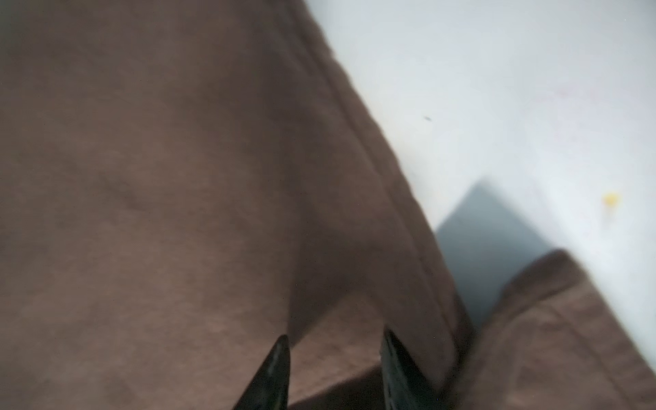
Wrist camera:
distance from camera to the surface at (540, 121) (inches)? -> 3.0in
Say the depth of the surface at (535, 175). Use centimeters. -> 7.9cm
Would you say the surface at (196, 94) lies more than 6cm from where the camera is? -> Yes
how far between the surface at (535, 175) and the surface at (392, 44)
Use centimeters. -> 6.4cm
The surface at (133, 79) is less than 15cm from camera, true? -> Yes
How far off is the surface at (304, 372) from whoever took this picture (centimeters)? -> 9.8cm
